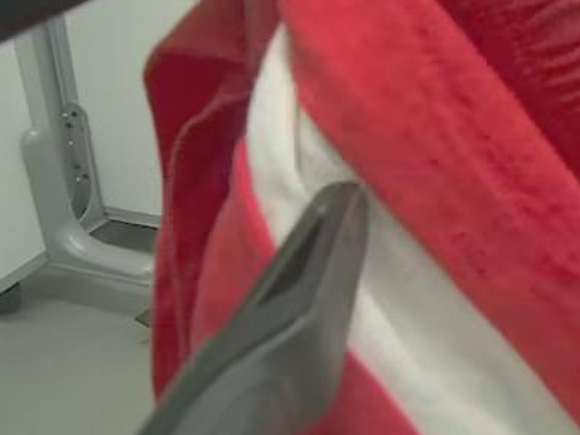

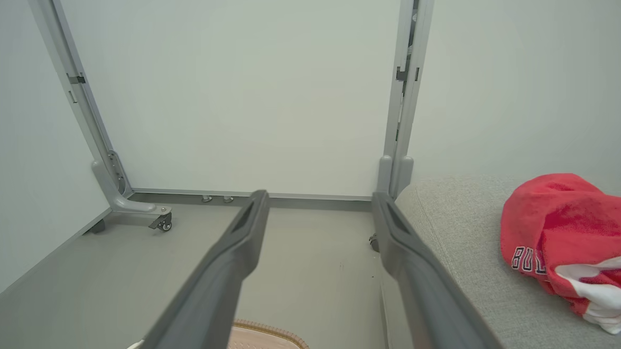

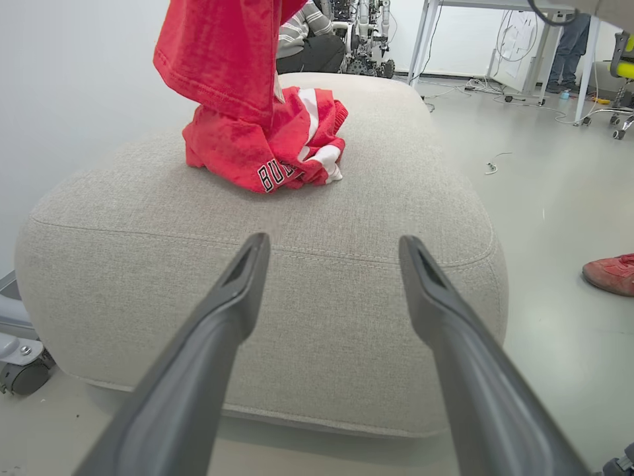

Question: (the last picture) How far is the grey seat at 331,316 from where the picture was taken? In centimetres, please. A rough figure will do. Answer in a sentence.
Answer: The grey seat at 331,316 appears at a camera distance of 29 centimetres.

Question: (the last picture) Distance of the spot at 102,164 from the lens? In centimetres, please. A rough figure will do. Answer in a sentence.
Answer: The estimated depth of the spot at 102,164 from the camera is 39 centimetres.

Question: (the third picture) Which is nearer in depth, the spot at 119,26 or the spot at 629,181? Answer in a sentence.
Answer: Between the spot at 119,26 and the spot at 629,181, the one closer to the camera is the spot at 119,26.

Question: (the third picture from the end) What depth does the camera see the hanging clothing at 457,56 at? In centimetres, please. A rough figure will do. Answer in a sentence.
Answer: The camera sees the hanging clothing at 457,56 at a depth of 11 centimetres.

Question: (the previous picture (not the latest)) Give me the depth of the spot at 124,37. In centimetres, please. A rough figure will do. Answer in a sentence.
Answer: Looking through the camera, the spot at 124,37 is about 74 centimetres away.

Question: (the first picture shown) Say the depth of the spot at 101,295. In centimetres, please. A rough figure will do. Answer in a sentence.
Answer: From the lens, the spot at 101,295 is about 109 centimetres away.

